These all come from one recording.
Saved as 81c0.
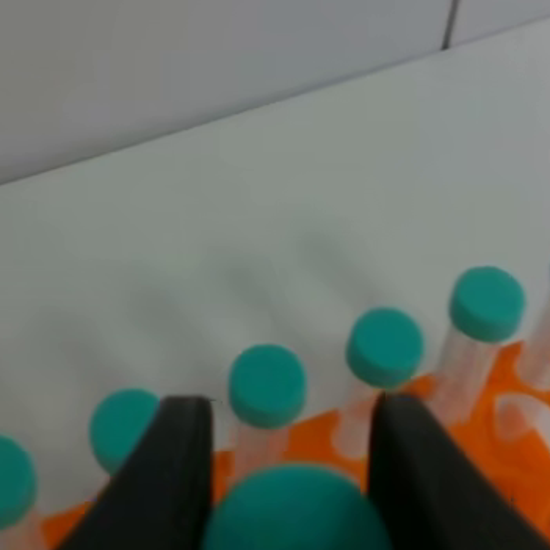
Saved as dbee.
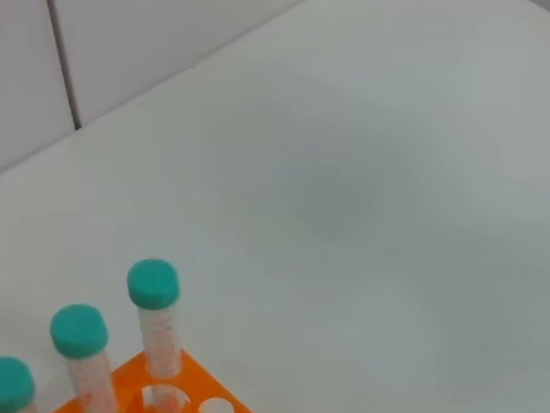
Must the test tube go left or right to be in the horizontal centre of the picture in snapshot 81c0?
Left.

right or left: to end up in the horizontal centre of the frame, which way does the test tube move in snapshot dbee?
Right.

